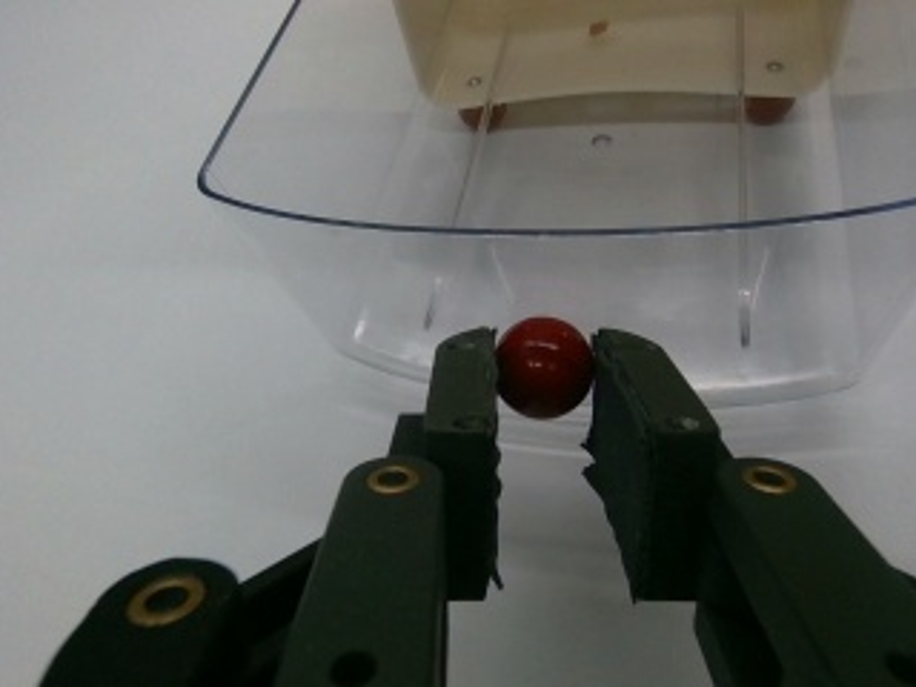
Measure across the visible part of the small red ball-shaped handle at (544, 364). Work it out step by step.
Real size ≈ 1.6 cm
Edges: (541, 315), (549, 415)
Size in pixels = √((549 − 541)² + (415 − 315)²) = 100 px
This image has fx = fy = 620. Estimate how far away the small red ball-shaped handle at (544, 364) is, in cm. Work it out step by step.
Distance from the camera = focal length × real size ÷ size in pixels = 620 × 1.6 ÷ 100 = 9.9 cm
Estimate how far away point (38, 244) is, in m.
0.234
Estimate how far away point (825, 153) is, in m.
0.184
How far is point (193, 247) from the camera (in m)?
0.214
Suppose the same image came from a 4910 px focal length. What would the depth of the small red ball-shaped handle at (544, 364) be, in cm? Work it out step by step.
Distance from the camera = focal length × real size ÷ size in pixels = 4910 × 1.6 ÷ 100 = 78.6 cm
